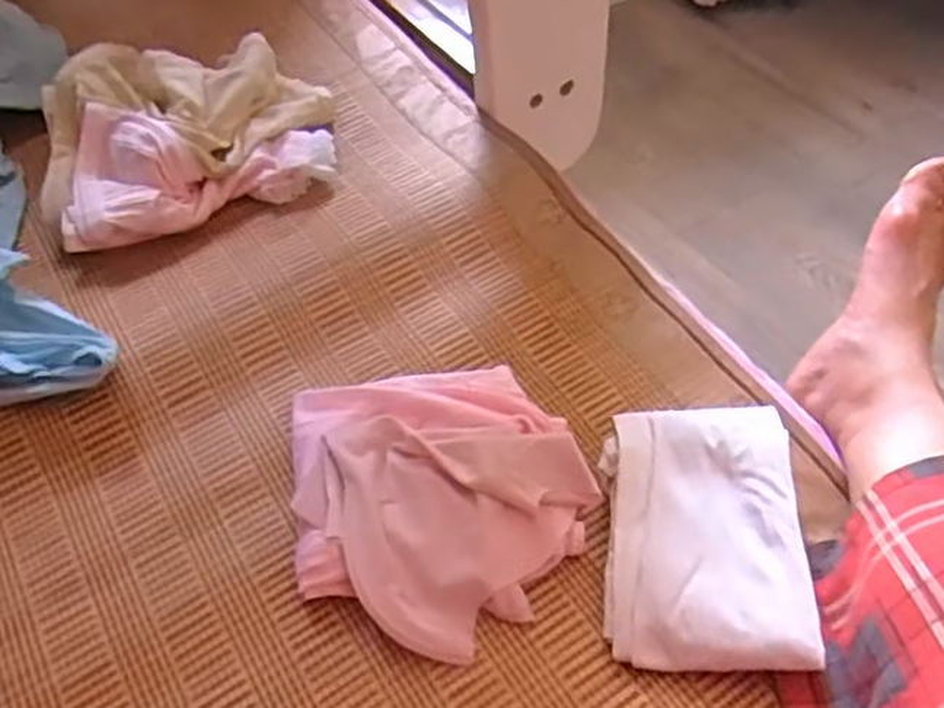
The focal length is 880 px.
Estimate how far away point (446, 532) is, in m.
0.493
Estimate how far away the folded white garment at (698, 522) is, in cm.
48.9
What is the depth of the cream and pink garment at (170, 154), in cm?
68.6
